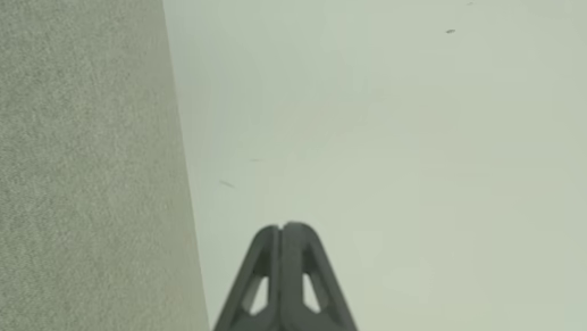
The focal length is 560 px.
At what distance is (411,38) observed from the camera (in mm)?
413

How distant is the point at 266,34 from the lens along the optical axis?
1.433 feet

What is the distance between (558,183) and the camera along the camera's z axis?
0.426 meters

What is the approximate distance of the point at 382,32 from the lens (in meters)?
0.415

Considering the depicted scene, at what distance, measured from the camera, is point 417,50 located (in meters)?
0.413

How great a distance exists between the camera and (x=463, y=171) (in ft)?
1.426
